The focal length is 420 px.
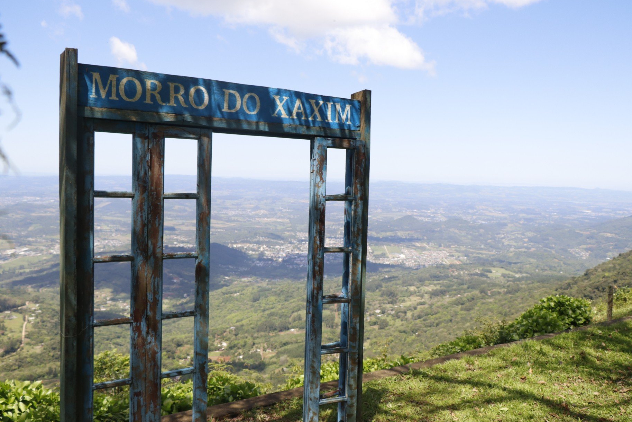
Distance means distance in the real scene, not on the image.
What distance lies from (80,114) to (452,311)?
197ft

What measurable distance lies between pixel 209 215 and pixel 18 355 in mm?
42541

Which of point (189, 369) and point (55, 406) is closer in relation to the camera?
point (189, 369)

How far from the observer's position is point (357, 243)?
12.6 feet

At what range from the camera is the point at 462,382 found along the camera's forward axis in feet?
17.8

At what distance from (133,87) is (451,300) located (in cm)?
7175

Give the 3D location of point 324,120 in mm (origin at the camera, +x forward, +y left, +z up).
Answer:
(3626, -73, 781)

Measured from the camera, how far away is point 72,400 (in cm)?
290

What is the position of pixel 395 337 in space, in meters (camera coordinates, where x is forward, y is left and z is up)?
(45.74, -8.69, -13.69)

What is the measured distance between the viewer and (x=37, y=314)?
49642 mm

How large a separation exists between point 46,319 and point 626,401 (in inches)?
2182

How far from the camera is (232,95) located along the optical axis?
3.25 metres

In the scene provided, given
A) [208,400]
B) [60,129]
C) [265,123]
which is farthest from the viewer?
[208,400]

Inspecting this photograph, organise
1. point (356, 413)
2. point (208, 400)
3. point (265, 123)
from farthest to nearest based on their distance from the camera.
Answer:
point (208, 400)
point (356, 413)
point (265, 123)

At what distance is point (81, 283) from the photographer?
2876 mm

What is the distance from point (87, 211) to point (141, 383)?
129 cm

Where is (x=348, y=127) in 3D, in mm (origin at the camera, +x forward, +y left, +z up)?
(3746, -292, 746)

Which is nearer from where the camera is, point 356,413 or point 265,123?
point 265,123

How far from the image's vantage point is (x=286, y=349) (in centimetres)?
4570

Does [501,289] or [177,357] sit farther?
[501,289]

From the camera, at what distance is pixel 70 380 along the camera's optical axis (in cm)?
289

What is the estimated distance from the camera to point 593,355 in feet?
20.1

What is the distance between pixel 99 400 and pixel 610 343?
716 centimetres
